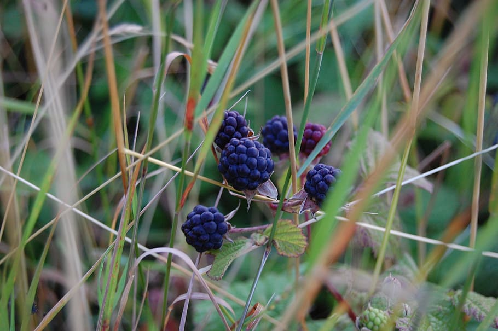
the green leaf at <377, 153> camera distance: 30.0 cm
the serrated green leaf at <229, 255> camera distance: 23.3 cm
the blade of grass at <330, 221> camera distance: 18.0 cm
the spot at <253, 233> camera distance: 24.7 cm
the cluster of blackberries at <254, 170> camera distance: 22.2 cm
